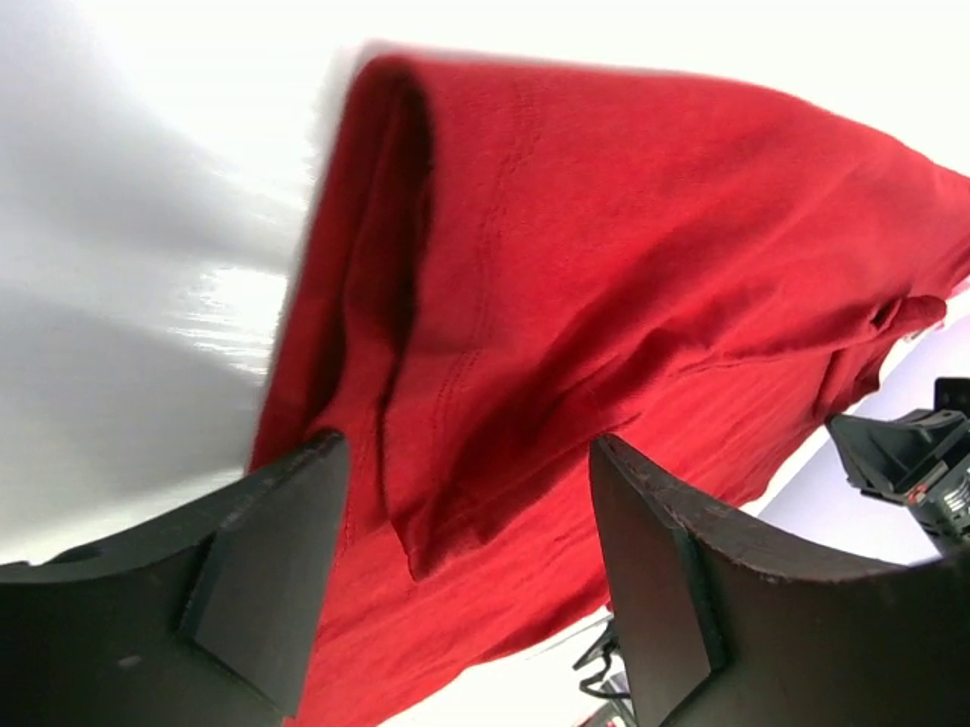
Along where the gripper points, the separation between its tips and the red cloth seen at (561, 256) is 1.5 in.
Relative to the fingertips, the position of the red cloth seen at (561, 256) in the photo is higher.
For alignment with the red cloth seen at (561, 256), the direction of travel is right.
